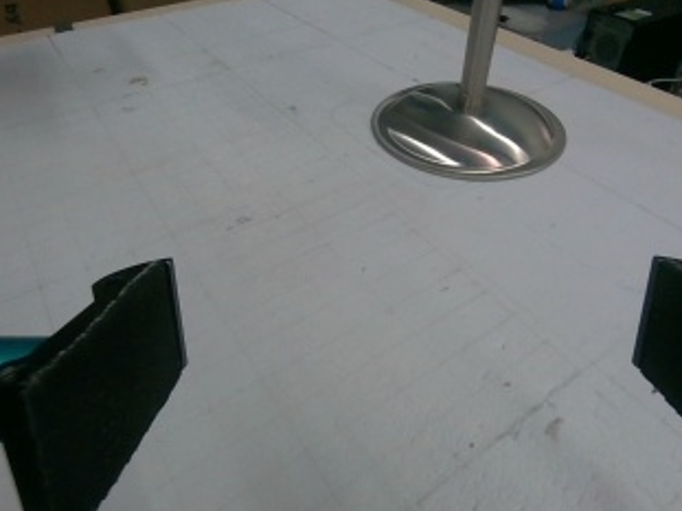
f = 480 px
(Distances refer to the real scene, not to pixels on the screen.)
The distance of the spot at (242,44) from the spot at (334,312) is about 0.378m.
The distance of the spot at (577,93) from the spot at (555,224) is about 0.194m.
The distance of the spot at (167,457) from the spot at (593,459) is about 0.166m.
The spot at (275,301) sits 0.244m from the camera.
